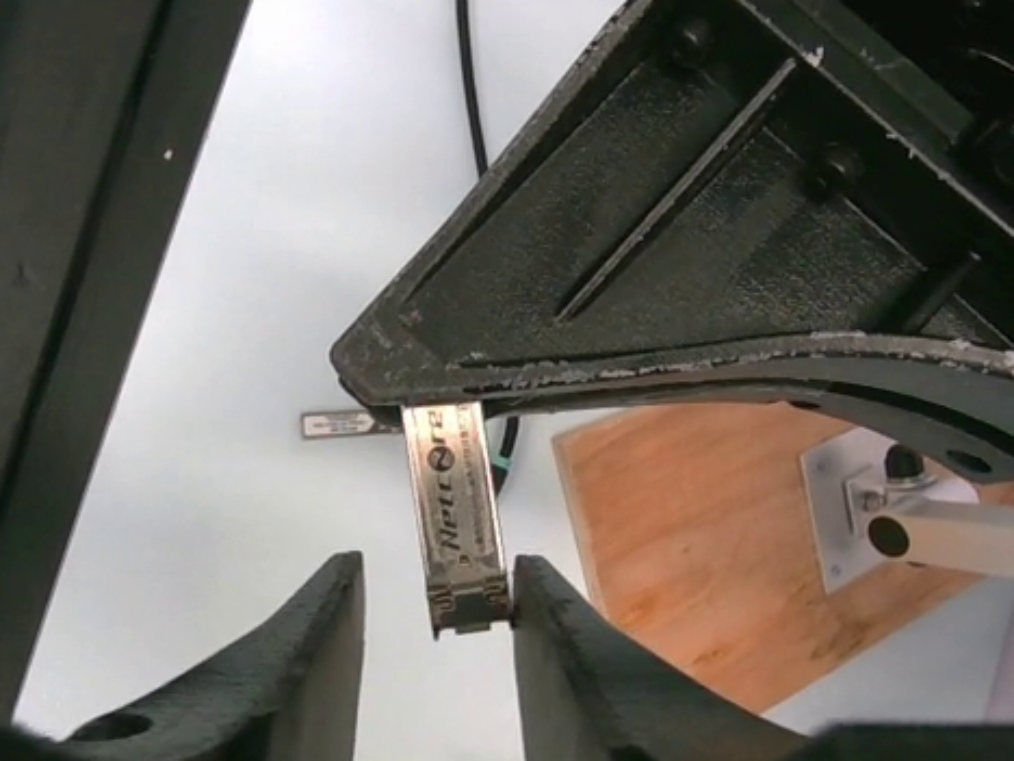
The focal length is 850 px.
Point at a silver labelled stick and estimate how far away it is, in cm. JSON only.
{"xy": [456, 512], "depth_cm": 14.7}
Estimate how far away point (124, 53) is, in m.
0.37
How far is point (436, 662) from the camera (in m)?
0.47
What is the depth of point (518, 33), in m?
0.45
